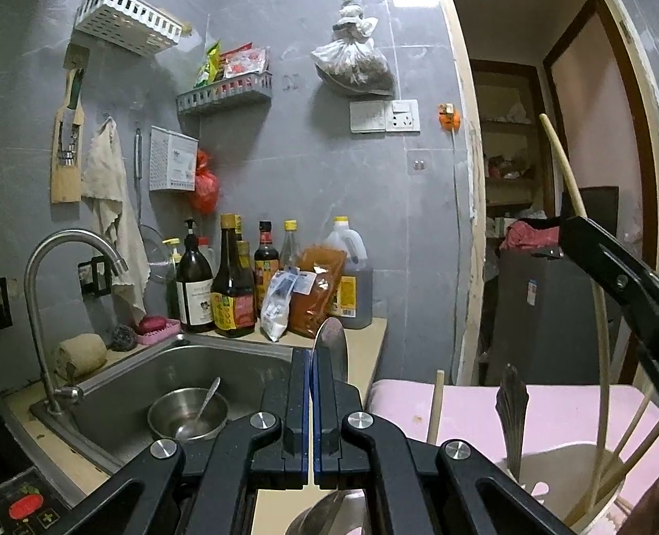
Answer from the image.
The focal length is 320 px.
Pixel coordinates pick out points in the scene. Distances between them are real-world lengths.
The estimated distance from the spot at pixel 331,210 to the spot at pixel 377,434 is 74.0 cm.
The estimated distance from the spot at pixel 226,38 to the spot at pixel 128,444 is 112.8 cm.
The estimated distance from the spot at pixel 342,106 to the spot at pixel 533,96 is 176.9 cm.
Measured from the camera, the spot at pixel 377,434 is 7.4 cm away.
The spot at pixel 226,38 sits 78.5 cm from the camera.
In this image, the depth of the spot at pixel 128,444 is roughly 43.1 cm.
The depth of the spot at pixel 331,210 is 79.0 cm.
